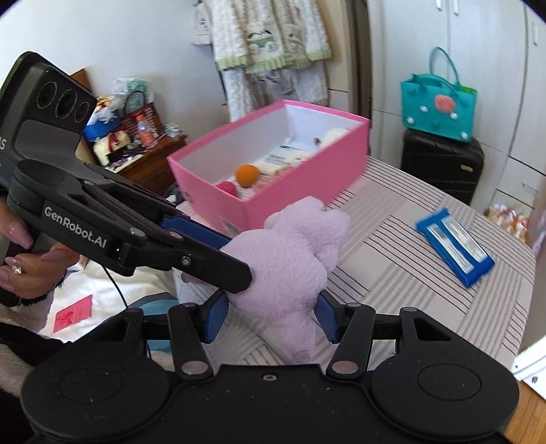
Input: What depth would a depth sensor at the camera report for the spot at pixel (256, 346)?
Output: 27.5 cm.
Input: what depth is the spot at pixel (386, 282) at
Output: 29.7 cm.
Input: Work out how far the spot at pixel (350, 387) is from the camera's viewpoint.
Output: 4.9 cm.
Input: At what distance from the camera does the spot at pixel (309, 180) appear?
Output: 33.3 cm.
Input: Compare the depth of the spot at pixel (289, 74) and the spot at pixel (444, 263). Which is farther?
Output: The spot at pixel (289, 74).
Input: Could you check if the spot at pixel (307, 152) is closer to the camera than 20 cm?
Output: No.
